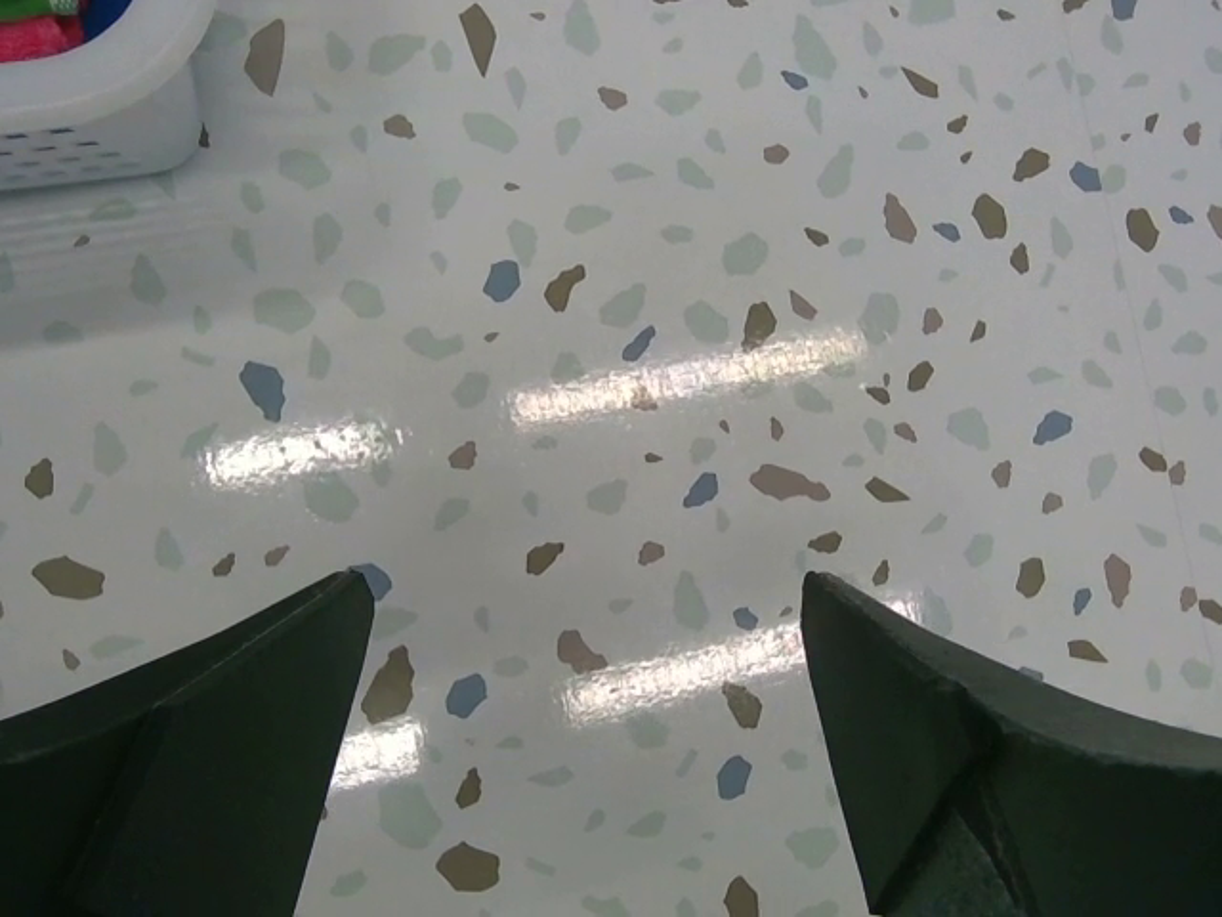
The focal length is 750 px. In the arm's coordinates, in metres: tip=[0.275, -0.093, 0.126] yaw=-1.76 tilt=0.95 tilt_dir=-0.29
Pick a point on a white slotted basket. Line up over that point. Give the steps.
White slotted basket: pixel (107, 109)
Spot straight below the gripper: (551, 565)
Gap right in the image ≈ -0.098 m
Gap up in the image ≈ 0.099 m
Image right, in the arm's axes = (cos(yaw), sin(yaw)) = (cos(-1.76), sin(-1.76)) = (-0.188, -0.982)
Image up, in the arm's axes = (-sin(yaw), cos(yaw)) = (0.982, -0.188)
Move = gap right · image right + gap up · image up = -0.098 · (-0.188, -0.982) + 0.099 · (0.982, -0.188) = (0.116, 0.078) m
New position = tip + move = (0.275, -0.093) + (0.116, 0.078) = (0.391, -0.015) m
Distance to move = √(0.116² + 0.078²) = 0.140 m
Lined up before the move (within 0.02 m)? 0.140 ≥ 0.02, so no
